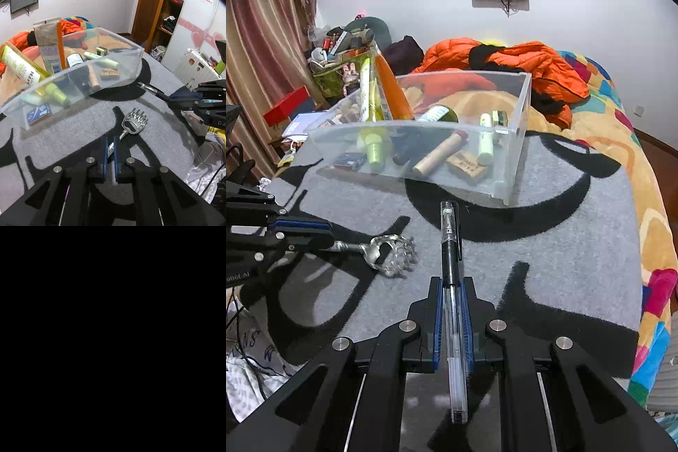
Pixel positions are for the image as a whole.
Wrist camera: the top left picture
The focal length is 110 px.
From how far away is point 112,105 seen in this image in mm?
189

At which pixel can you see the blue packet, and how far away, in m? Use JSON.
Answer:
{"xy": [39, 113], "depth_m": 0.140}

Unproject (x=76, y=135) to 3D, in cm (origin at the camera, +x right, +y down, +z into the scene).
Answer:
(-5.5, 3.5, 15.4)

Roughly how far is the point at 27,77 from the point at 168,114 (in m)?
0.273

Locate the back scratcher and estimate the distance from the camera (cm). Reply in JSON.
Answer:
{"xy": [134, 122], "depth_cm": 17.7}

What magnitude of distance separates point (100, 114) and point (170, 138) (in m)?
0.132

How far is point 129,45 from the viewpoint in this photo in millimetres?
184

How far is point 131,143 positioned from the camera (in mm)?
158

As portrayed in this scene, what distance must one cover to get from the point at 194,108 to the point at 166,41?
1.749m

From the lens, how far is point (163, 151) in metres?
0.153

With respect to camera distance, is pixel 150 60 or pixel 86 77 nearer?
pixel 86 77

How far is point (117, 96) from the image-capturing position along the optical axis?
19.9 centimetres

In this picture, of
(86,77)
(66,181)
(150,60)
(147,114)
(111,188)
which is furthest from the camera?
(150,60)

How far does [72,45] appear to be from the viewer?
22.1 cm

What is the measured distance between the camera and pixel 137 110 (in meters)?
0.189

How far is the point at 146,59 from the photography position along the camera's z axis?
278 millimetres

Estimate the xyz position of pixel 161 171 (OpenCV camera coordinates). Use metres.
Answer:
(0.035, 0.042, 0.063)

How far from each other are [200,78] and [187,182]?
0.797 m

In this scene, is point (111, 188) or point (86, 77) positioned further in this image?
point (86, 77)
